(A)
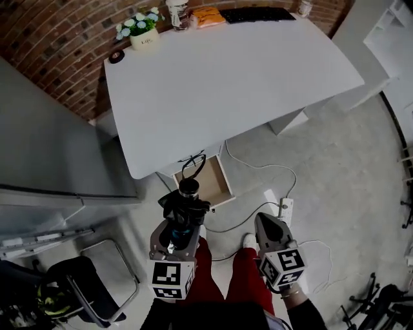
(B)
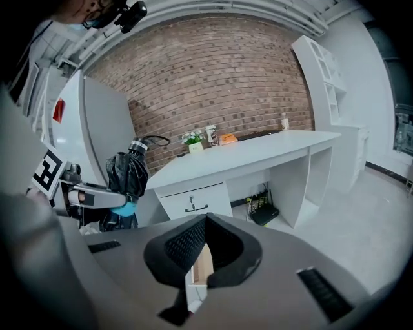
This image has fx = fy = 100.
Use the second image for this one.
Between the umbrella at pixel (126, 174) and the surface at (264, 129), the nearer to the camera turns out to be the umbrella at pixel (126, 174).
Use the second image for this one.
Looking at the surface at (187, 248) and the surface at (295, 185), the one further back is the surface at (295, 185).
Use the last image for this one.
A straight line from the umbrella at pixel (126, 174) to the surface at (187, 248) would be 163 mm long.
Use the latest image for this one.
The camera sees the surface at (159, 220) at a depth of 794 mm.
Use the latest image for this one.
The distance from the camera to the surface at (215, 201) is 425 mm.
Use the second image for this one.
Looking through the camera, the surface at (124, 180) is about 145 mm away.
